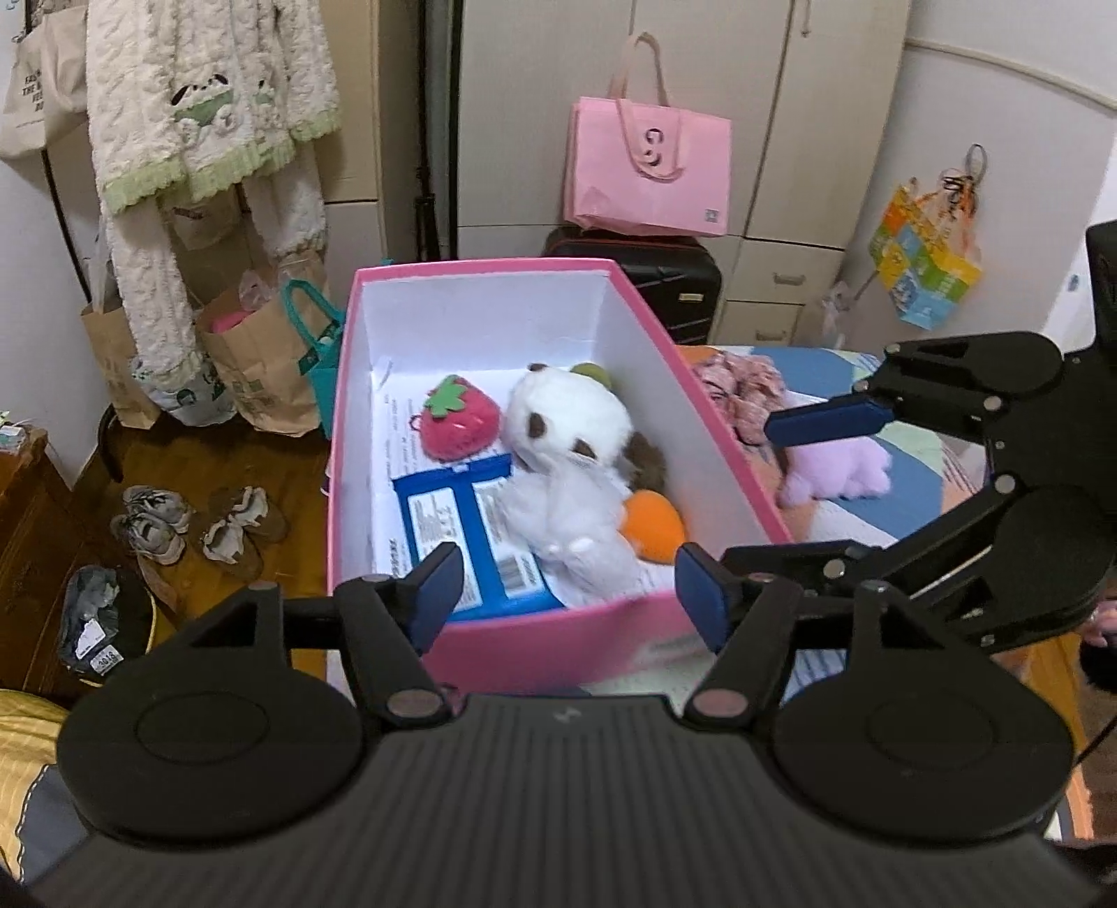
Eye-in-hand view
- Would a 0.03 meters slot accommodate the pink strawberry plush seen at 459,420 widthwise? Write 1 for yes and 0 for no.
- 0
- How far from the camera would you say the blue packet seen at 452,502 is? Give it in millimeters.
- Roughly 330 millimeters.
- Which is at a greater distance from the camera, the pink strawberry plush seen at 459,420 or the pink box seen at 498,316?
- The pink box is more distant.
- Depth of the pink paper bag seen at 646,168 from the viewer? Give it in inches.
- It's about 35 inches away.
